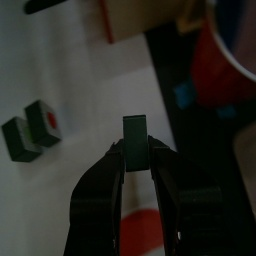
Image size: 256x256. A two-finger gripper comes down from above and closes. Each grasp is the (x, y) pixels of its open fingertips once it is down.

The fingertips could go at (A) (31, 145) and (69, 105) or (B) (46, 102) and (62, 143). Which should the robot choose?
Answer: B

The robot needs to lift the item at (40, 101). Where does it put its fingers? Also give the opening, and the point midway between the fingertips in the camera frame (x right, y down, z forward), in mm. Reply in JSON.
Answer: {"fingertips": [[37, 97], [59, 158]], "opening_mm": 73, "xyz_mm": [-110, -2, 211]}

